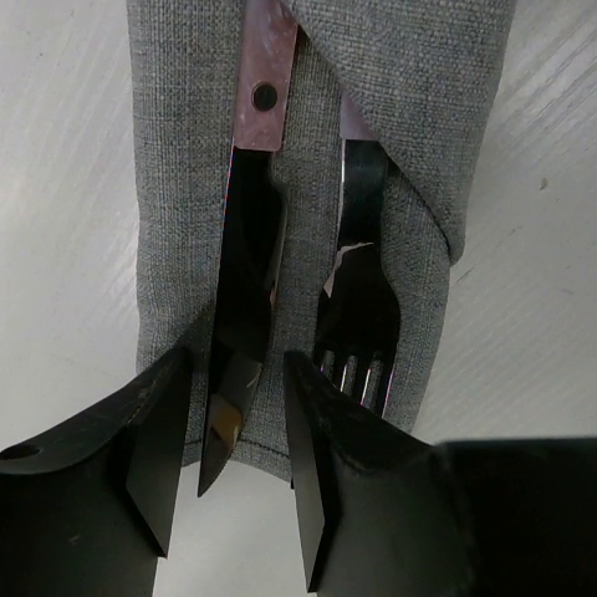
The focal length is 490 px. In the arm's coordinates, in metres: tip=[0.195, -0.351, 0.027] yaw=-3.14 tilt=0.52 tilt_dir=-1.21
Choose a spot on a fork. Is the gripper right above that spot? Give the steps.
Fork: pixel (357, 336)
Where the gripper would land: (235, 358)
Offset right in the picture ~ 0.036 m
Offset up in the picture ~ 0.012 m
Picture right, in the arm's axes = (cos(yaw), sin(yaw)) = (cos(-3.14), sin(-3.14)) = (-1.000, -0.002)
Picture up, in the arm's axes = (-sin(yaw), cos(yaw)) = (0.002, -1.000)
Move = offset right * picture right + offset up * picture up = 0.036 * (-1.000, -0.002) + 0.012 * (0.002, -1.000) = (-0.036, -0.012) m
Goal = tip + move = (0.195, -0.351) + (-0.036, -0.012) = (0.159, -0.363) m
Length of the move = sqrt((-0.036)**2 + (-0.012)**2) = 0.038 m
Lined up (within 0.02 m)? 0.038 >= 0.02, so no
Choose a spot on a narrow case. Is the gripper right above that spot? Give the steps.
Narrow case: pixel (177, 188)
Where the gripper would land: (235, 358)
Offset right in the picture ~ -0.014 m
Offset up in the picture ~ 0.052 m
Picture right, in the arm's axes = (cos(yaw), sin(yaw)) = (cos(-3.14), sin(-3.14)) = (-1.000, -0.002)
Picture up, in the arm's axes = (-sin(yaw), cos(yaw)) = (0.002, -1.000)
Move = offset right * picture right + offset up * picture up = -0.014 * (-1.000, -0.002) + 0.052 * (0.002, -1.000) = (0.014, -0.052) m
Goal = tip + move = (0.195, -0.351) + (0.014, -0.052) = (0.209, -0.403) m
Length of the move = sqrt(0.014**2 + (-0.052)**2) = 0.054 m
Lined up (within 0.02 m)? 0.054 >= 0.02, so no
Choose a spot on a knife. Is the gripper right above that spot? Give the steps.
Knife: pixel (249, 249)
Where the gripper would land: (235, 358)
Offset right in the picture ~ 0.005 m
Offset up in the picture ~ 0.036 m
Picture right, in the arm's axes = (cos(yaw), sin(yaw)) = (cos(-3.14), sin(-3.14)) = (-1.000, -0.002)
Picture up, in the arm's axes = (-sin(yaw), cos(yaw)) = (0.002, -1.000)
Move = offset right * picture right + offset up * picture up = 0.005 * (-1.000, -0.002) + 0.036 * (0.002, -1.000) = (-0.005, -0.036) m
Goal = tip + move = (0.195, -0.351) + (-0.005, -0.036) = (0.190, -0.387) m
Length of the move = sqrt((-0.005)**2 + (-0.036)**2) = 0.036 m
Lined up (within 0.02 m)? 0.036 >= 0.02, so no
